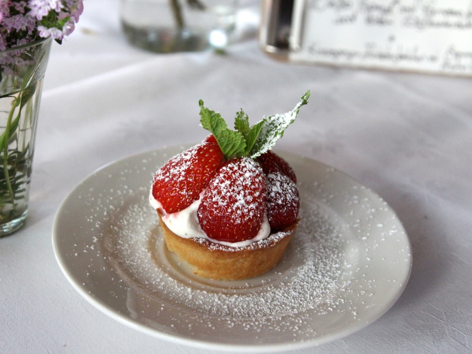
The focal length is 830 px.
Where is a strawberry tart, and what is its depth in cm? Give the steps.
Position in the image: (229, 197)
Edges: (206, 276), (303, 94)
Size in the image = √((303 - 206)² + (276 - 94)²) = 206 px
True size ≈ 10.8 cm
Distance = focal length × true size / size in the image = 830 × 10.8 / 206 = 43.5 cm
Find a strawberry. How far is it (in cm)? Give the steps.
Position in the image: (234, 201)
Edges: (220, 240), (249, 158)
Size in the image = √((249 - 220)² + (240 - 158)²) = 87 px
True size ≈ 4.4 cm
Distance = focal length × true size / size in the image = 830 × 4.4 / 87 = 42.0 cm
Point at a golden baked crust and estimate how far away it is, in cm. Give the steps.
Position in the image: (227, 255)
Edges: (168, 248), (281, 255)
Size in the image = √((281 - 168)² + (255 - 248)²) = 113 px
True size ≈ 6.0 cm
Distance = focal length × true size / size in the image = 830 × 6.0 / 113 = 44.1 cm
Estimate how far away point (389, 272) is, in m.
0.42
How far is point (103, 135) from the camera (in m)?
0.57
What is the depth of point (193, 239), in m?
0.44
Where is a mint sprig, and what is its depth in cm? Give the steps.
Position in the image: (248, 132)
Edges: (204, 128), (295, 119)
Size in the image = √((295 - 204)² + (128 - 119)²) = 91 px
True size ≈ 4.8 cm
Distance = focal length × true size / size in the image = 830 × 4.8 / 91 = 43.8 cm
